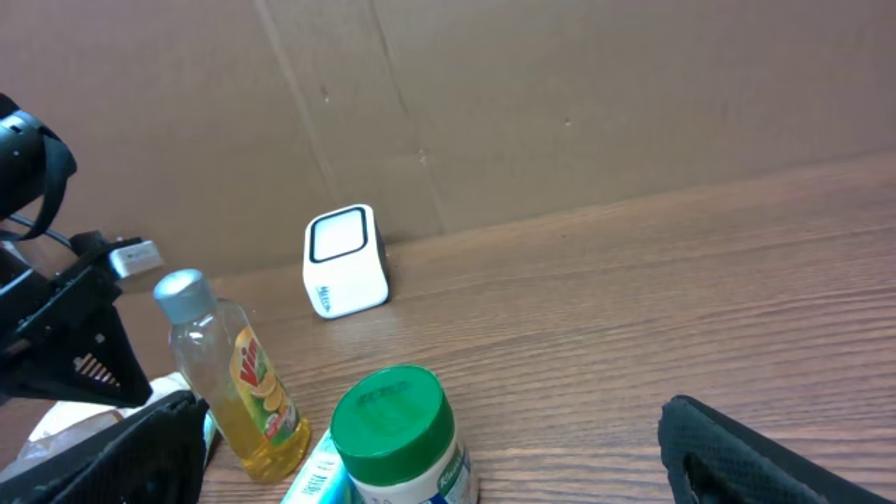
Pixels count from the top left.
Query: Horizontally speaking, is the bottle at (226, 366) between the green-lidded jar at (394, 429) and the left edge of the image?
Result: yes
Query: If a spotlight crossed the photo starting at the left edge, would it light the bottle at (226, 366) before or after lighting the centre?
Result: before
